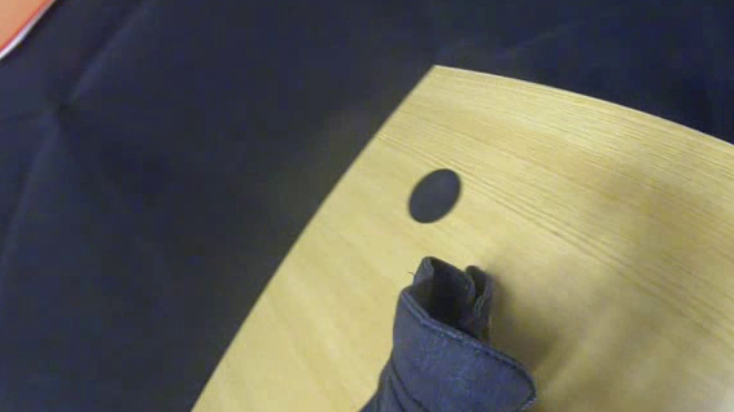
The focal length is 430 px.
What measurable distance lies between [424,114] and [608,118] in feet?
0.624

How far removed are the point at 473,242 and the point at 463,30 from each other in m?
0.293

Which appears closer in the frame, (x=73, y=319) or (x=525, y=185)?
(x=525, y=185)

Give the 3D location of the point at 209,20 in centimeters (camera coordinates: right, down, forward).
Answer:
(-12.9, -17.5, 28.9)

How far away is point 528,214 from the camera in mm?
263

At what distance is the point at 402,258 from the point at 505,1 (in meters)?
0.358

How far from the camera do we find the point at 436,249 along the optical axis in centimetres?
30.4

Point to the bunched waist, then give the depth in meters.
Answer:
(445, 382), 0.121 meters

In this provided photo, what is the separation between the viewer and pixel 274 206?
0.415 meters

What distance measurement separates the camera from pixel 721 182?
0.578ft

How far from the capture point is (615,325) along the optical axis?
183mm

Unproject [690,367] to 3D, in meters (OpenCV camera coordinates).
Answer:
(0.157, 0.082, 0.142)

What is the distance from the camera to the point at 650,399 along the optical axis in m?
0.148

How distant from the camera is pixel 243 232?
0.408 m

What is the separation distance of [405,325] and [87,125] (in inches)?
11.91

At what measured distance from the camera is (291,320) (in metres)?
0.390

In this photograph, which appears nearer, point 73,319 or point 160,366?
point 73,319

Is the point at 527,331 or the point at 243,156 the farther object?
the point at 243,156
